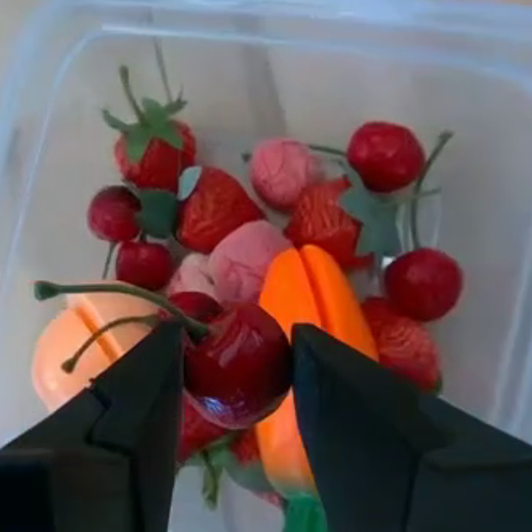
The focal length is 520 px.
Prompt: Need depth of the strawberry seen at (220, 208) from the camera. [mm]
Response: 171

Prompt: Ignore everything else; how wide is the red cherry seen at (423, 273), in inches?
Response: 0.9

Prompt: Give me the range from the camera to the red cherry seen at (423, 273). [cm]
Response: 16.3

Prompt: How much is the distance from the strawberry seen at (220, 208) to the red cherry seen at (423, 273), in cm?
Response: 6.7

